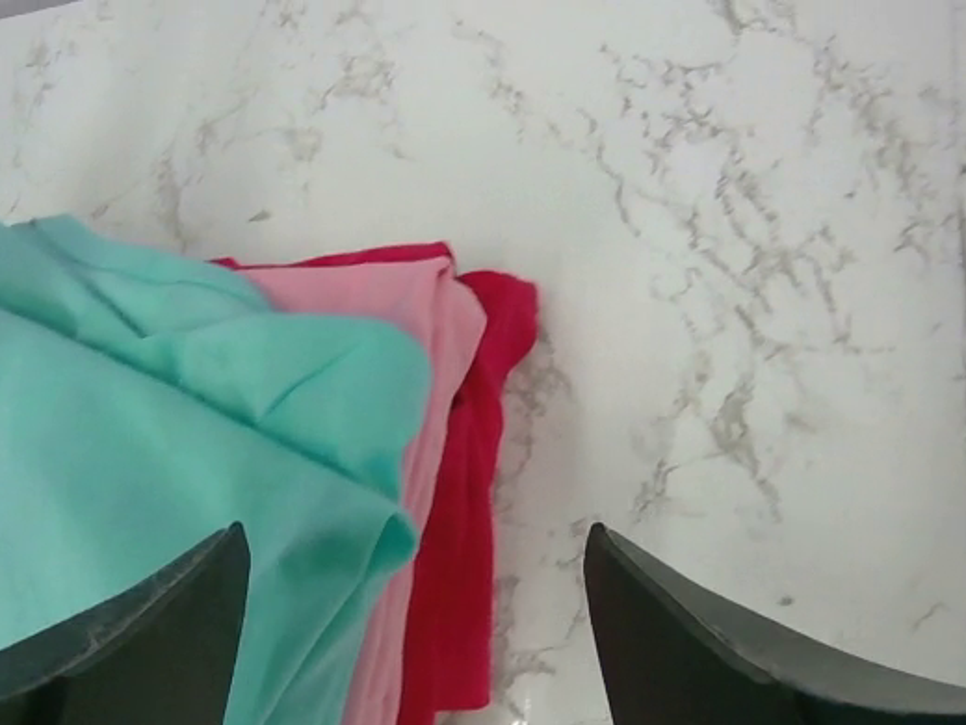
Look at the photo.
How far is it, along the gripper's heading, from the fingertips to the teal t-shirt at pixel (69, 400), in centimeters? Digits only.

7.8

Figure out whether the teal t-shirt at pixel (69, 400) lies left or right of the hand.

left

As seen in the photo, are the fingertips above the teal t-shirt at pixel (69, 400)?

no

